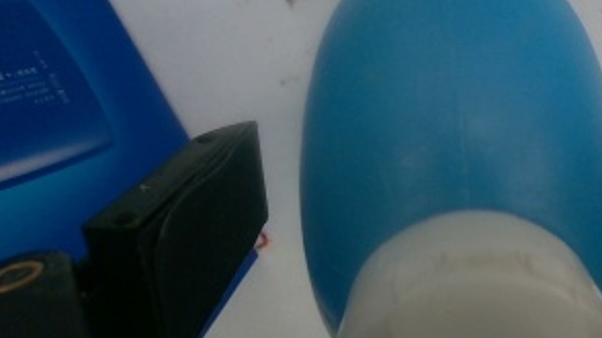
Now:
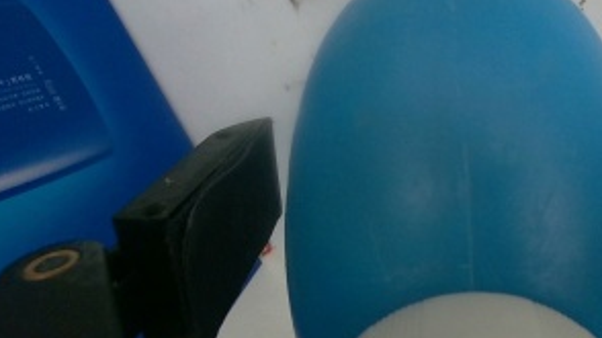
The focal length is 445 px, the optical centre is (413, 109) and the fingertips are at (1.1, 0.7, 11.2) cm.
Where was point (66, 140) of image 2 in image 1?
[67, 133]
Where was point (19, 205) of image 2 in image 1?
[25, 193]
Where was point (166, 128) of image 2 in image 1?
[165, 121]
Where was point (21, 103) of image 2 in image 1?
[27, 95]
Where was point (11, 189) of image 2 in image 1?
[13, 179]
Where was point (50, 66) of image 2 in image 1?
[54, 60]
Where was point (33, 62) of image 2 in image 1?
[38, 56]
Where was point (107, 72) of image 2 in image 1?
[107, 68]
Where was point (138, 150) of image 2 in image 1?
[137, 143]
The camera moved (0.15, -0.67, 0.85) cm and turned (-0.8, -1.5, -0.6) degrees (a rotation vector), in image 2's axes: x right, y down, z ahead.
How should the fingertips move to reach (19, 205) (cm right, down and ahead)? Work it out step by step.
Match in image 1: (25, 193)
Lens distortion: small
With the camera's turn undone = (25, 193) rotated by (0.8, 1.5, 0.6) degrees = (45, 181)
Parallax in x = 45 − 19 = 26 px
Pixels from centre = 45 − 413 = -368 px
Depth = (focal length × move right − pixels from centre × move ahead) / parallax = (445 × 0.15 − (-368) × 0.85) / 26 = (66.75 − (-312.8)) / 26 = 379.55 / 26 = 14.6 cm
Right of the camera ≈ -13.1 cm
Down from the camera ≈ 3.2 cm
From the fingertips = (right, down, depth) − fingertips = (-13.1, 3.2, 14.6) − (1.1, 0.7, 11.2) = (-14.2, 2.5, 3.4) cm
Would closing now pinch that exact spot? no
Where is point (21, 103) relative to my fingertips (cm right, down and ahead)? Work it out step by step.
Match in image 1: (27, 95)
Lens distortion: small
With the camera's turn undone = (27, 95) rotated by (0.8, 1.5, 0.6) degrees = (47, 85)
Parallax in x = 47 − 21 = 26 px
Pixels from centre = 47 − 413 = -366 px
Depth = (focal length × move right − pixels from centre × move ahead) / parallax = (445 × 0.15 − (-366) × 0.85) / 26 = (66.75 − (-311.1)) / 26 = 377.85 / 26 = 14.5 cm
Right of the camera = (x − centre x) × depth / focal length = (21 − 413) × 14.5 / 445 = -12.8 cm
Down from the camera = (y − centre y) × depth / focal length = (103 − 109) × 14.5 / 445 = -0.2 cm
From the fingertips = (right, down, depth) − fingertips = (-12.8, -0.2, 14.5) − (1.1, 0.7, 11.2) = (-13.9, -0.9, 3.3) cm
Would closing now pinch that exact spot? no
